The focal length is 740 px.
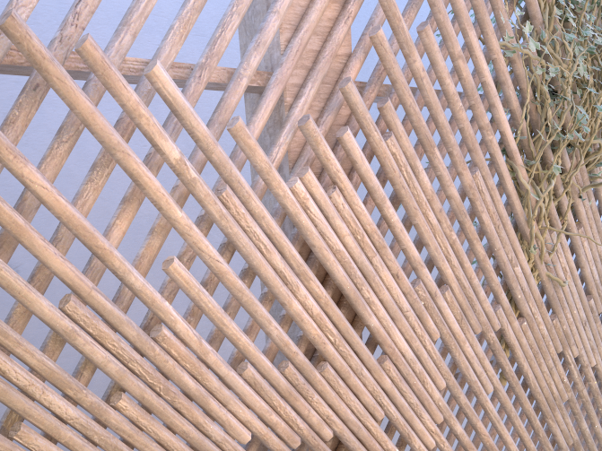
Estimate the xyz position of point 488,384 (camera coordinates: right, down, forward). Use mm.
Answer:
(608, 472, 2436)

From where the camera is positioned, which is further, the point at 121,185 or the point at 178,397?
the point at 121,185

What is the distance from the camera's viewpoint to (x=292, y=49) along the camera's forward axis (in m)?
1.90

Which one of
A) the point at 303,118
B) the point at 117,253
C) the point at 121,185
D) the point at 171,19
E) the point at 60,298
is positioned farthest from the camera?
the point at 171,19

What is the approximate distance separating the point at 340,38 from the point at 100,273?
2.81 ft

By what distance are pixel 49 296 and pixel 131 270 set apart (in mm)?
1704

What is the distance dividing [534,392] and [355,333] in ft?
3.60

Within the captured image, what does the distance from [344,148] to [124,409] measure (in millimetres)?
850

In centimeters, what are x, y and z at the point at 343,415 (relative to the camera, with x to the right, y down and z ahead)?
(11, 44, 188)

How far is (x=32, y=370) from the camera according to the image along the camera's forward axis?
132 centimetres

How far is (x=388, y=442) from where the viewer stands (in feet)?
6.61

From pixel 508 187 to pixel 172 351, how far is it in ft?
4.53

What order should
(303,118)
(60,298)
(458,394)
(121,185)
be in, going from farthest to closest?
(121,185) > (60,298) > (458,394) > (303,118)

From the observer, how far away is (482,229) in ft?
7.99

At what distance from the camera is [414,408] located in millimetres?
2126

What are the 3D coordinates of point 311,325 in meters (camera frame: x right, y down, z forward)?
(0.03, 0.21, 1.80)

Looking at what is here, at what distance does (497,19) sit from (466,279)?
66 centimetres

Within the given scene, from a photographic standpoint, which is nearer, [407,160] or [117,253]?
[117,253]

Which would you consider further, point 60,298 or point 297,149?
point 60,298

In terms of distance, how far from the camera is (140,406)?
1.42 m

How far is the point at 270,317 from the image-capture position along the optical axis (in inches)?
66.9

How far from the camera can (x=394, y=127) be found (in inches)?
81.7

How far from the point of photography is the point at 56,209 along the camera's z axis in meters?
1.34
